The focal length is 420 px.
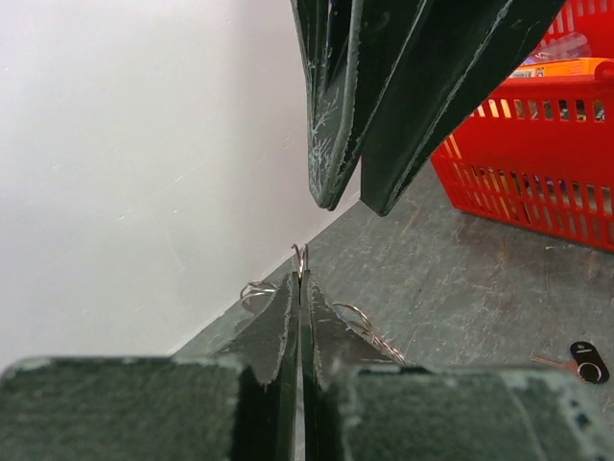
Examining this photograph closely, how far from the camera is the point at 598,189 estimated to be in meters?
0.43

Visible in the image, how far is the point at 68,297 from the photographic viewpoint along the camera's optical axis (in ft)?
1.99

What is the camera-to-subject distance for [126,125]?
23.51 inches

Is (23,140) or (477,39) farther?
(23,140)

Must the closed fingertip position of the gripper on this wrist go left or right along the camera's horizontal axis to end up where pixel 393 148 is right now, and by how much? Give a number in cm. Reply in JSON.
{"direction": "right", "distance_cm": 3.0}

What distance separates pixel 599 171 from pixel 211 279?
0.57m

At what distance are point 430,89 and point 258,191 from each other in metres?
0.62

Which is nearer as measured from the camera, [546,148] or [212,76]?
[546,148]

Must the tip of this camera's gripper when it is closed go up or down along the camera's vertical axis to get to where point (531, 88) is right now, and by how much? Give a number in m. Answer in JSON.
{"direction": "up", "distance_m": 0.156}

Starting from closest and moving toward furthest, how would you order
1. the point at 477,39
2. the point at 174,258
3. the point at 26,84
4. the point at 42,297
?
the point at 477,39 < the point at 26,84 < the point at 42,297 < the point at 174,258

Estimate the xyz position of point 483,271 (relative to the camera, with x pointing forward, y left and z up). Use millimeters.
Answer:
(550, -234, -54)

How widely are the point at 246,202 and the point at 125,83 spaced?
0.856 feet

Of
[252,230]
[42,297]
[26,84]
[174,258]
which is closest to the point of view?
[26,84]

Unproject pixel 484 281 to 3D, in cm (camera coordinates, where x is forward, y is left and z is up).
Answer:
(53.3, -22.8, -6.6)

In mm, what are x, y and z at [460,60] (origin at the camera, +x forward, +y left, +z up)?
(115, -43, 47)

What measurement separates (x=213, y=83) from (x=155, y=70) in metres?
0.09

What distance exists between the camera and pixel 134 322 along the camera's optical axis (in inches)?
26.21

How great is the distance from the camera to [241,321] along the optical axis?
69.2 centimetres

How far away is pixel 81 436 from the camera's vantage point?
2.9 centimetres

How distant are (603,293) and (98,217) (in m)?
0.66

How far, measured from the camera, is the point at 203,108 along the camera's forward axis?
2.131ft

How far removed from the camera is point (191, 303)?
27.98 inches

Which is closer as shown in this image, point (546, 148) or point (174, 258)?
point (546, 148)

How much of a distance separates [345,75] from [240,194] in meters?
0.61

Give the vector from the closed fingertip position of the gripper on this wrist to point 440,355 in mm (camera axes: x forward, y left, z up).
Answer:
(327, -156, -126)

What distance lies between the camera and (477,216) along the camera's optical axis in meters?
0.64

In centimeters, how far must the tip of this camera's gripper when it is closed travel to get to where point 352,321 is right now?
44.3
